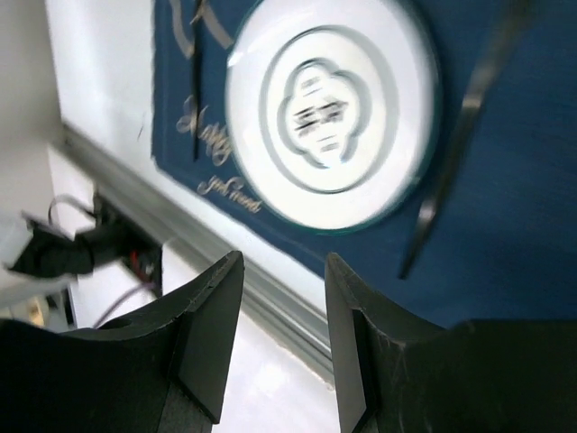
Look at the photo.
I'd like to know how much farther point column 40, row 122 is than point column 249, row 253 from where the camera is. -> Approximately 10.9 in.
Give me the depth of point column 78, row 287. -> Approximately 31.9 in.
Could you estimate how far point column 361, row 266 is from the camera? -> Approximately 10.8 in.
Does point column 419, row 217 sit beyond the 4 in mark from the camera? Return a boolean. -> True
